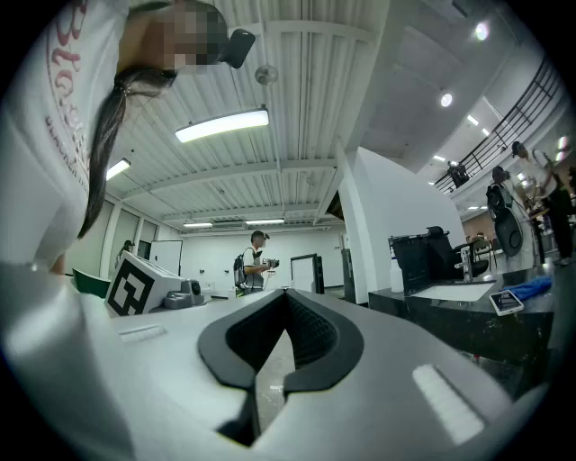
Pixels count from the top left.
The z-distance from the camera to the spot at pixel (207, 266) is 4283 mm.
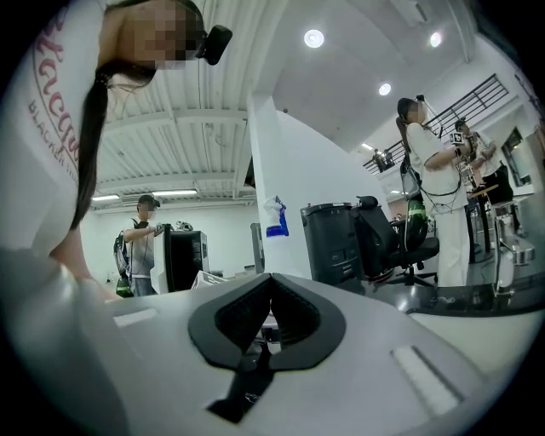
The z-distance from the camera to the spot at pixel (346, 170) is 2573 mm.
